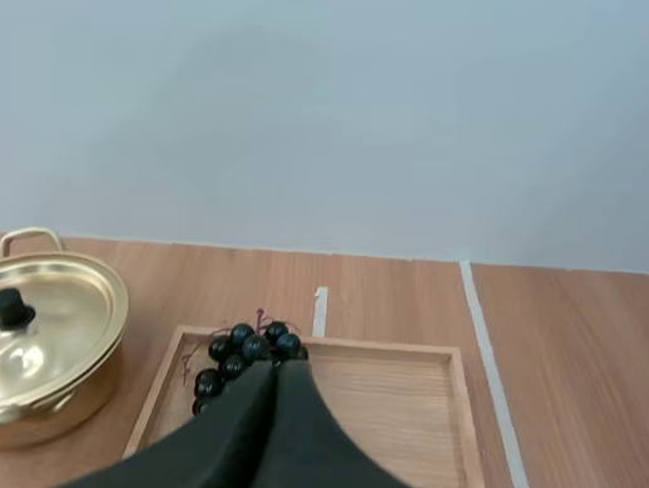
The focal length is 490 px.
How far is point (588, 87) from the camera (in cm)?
43.8
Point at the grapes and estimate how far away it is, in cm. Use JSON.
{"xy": [246, 346], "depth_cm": 37.6}
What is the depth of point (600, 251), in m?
0.56
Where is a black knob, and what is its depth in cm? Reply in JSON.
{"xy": [10, 306], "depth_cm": 35.5}
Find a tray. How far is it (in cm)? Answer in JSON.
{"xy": [395, 410], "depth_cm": 40.4}
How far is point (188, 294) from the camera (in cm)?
51.0
